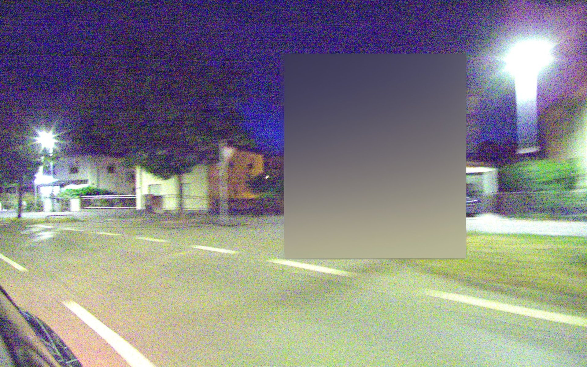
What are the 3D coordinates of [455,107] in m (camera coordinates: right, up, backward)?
(4.26, 1.86, -7.79)

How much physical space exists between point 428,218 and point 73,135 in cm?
4068

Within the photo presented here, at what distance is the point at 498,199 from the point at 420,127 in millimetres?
5389

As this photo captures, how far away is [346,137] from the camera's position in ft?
63.4

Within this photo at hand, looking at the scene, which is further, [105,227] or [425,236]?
[105,227]

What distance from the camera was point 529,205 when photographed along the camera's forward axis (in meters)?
11.6

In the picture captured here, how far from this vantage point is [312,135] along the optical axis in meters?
20.4

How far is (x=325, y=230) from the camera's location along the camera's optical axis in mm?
10208

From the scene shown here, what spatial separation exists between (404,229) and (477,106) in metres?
4.14

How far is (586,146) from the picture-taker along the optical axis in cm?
1494

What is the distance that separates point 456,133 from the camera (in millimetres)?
7832

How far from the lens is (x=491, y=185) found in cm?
1623

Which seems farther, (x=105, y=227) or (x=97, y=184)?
(x=97, y=184)

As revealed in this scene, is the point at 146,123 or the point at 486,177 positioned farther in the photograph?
the point at 486,177

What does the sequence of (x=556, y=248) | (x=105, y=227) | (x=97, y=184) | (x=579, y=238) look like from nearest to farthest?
1. (x=556, y=248)
2. (x=579, y=238)
3. (x=105, y=227)
4. (x=97, y=184)

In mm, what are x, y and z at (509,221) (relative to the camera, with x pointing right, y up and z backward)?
(7928, -1364, -10944)

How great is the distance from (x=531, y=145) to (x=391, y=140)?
7410mm

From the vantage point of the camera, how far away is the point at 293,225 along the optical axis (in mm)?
12069

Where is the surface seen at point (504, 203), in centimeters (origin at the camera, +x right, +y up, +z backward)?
(894, -84, -1262)

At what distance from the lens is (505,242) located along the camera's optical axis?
599cm

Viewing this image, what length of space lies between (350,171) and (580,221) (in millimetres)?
10784

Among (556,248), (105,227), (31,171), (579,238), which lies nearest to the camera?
(556,248)

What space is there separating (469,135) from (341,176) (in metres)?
12.3
